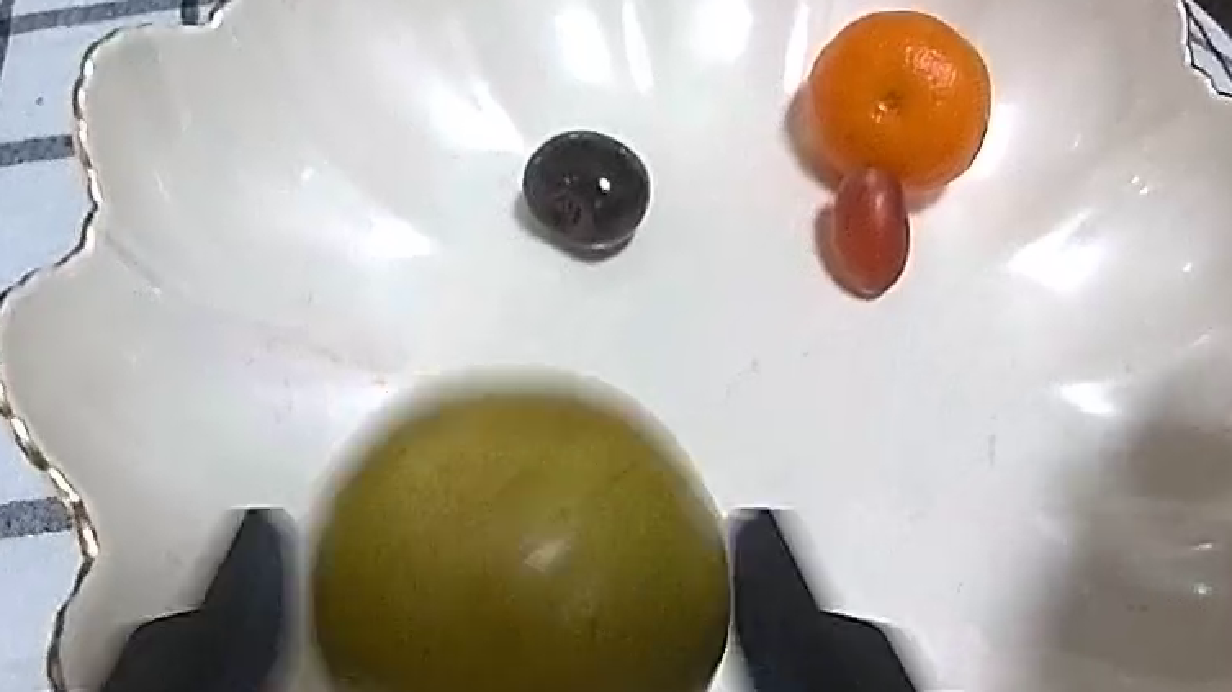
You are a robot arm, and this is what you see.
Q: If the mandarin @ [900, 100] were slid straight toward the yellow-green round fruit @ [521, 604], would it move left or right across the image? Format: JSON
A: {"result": "left"}
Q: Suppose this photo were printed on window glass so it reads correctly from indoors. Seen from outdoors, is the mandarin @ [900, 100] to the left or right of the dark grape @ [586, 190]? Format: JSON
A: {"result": "left"}
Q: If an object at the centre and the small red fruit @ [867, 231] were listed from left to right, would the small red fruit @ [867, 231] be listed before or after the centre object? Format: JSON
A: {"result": "after"}
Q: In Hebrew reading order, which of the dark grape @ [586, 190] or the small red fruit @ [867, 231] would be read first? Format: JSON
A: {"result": "the small red fruit"}
